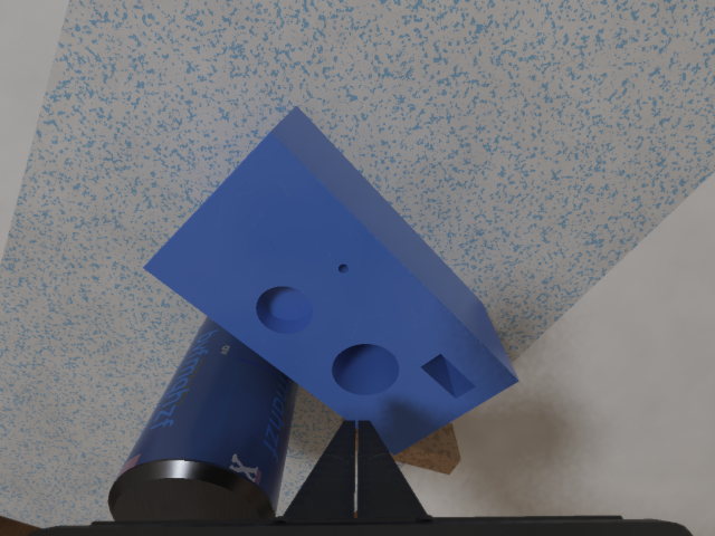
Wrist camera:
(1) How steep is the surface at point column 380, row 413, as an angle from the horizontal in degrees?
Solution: ~0°
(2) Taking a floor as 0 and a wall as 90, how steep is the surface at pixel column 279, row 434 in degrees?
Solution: ~90°
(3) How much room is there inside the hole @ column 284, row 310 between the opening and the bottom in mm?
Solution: ~10 millimeters
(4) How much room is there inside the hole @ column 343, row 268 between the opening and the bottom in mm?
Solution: ~6 millimeters
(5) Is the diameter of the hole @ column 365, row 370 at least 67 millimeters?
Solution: No
